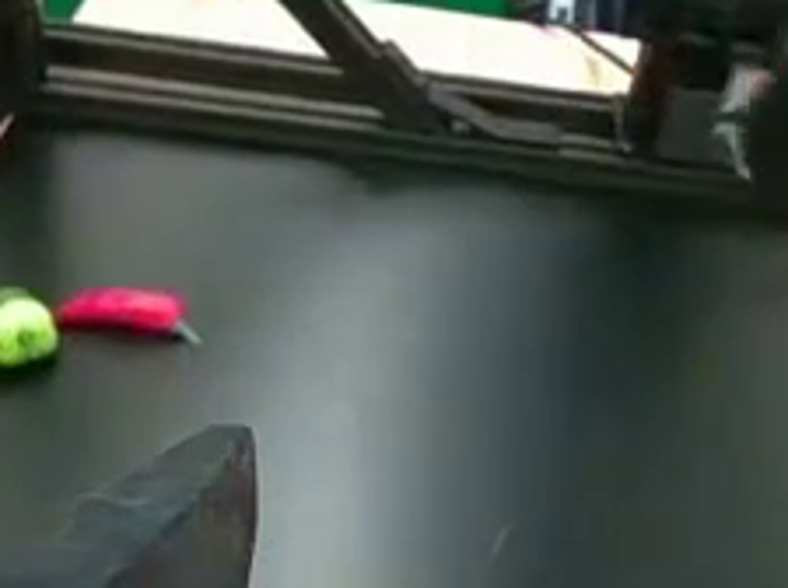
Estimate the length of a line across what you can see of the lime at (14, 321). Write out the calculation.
True span ~ 3.4 cm
Opposite edges: (4, 290), (31, 370)
Span in the image = sqrt((31 - 4)**2 + (370 - 290)**2) = 84 px
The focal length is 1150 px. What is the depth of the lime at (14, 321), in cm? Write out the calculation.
Distance from the camera = focal length * true span / span in the image = 1150 * 3.4 / 84 = 46.5 cm
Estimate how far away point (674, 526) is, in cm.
45.5
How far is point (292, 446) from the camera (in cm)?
45.7
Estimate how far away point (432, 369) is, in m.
0.50
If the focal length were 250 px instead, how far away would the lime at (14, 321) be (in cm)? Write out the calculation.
Distance from the camera = focal length * true span / span in the image = 250 * 3.4 / 84 = 10.1 cm
